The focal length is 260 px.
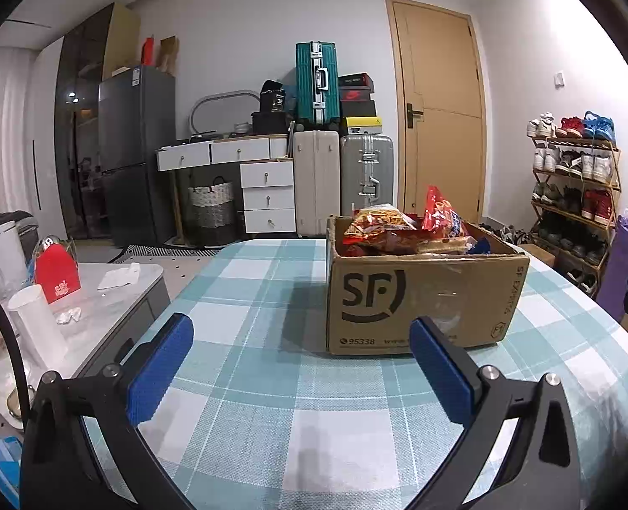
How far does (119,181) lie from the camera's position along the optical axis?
1758mm

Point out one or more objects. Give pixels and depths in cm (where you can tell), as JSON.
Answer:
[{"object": "shoe rack", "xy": [577, 188]}, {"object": "low side table", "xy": [110, 310]}, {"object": "brown SF cardboard box", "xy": [417, 301], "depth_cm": 21.2}, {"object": "red carton", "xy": [58, 272]}, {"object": "checked tablecloth", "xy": [266, 356], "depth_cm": 25.1}, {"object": "white cup", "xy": [35, 322]}]

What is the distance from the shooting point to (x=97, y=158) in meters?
1.73

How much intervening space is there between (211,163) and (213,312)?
5.757ft

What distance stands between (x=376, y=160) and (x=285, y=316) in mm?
1767

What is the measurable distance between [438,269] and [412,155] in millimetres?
2669

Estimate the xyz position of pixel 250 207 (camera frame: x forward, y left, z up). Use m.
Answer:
(1.898, 0.485, 0.360)

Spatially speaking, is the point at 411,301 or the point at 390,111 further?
the point at 390,111

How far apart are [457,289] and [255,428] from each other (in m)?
0.21

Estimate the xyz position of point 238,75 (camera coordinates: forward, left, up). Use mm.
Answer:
(1907, 696, 1698)

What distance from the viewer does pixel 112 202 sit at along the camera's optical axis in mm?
1836

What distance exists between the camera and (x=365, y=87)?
5.986 feet

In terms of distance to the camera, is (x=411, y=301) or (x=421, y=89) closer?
(x=411, y=301)

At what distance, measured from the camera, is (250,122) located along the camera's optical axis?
2046 mm

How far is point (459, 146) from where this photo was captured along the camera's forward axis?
2394mm

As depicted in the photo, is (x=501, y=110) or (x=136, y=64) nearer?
(x=136, y=64)

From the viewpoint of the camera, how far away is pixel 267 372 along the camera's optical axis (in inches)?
9.02

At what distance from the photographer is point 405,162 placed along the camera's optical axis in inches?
97.59
